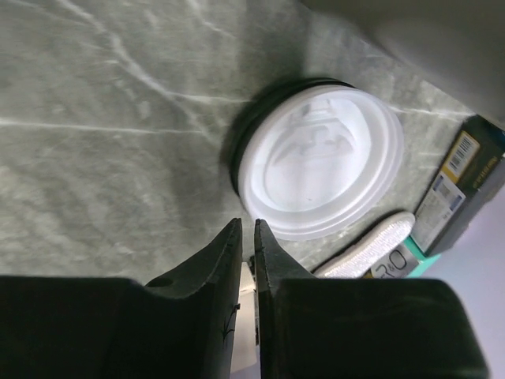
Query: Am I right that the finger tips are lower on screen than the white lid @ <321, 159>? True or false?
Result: true
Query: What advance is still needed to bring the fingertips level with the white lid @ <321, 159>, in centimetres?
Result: 4.5
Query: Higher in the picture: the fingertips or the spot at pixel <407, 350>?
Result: the fingertips
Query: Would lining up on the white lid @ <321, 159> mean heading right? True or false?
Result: true
